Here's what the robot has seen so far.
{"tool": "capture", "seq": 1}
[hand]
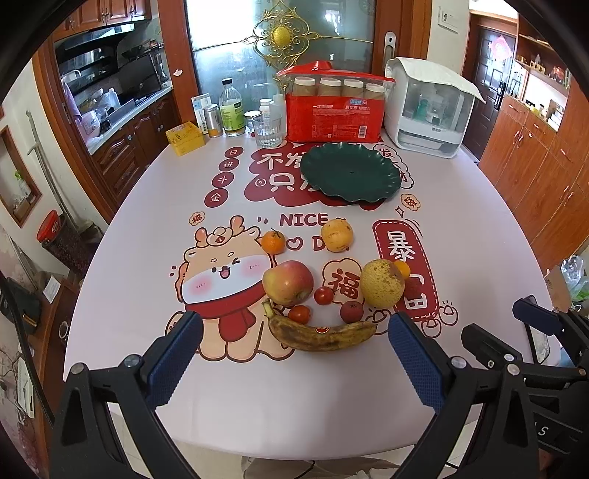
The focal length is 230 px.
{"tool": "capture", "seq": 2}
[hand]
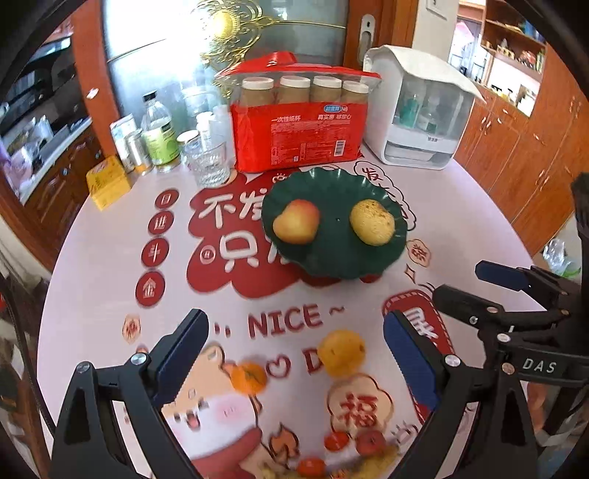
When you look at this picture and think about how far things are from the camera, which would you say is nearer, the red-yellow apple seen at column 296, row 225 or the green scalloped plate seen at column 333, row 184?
the red-yellow apple

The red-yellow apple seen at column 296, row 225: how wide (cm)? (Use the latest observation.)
5.6 centimeters

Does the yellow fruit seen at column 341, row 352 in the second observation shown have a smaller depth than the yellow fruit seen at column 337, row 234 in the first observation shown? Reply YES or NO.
YES

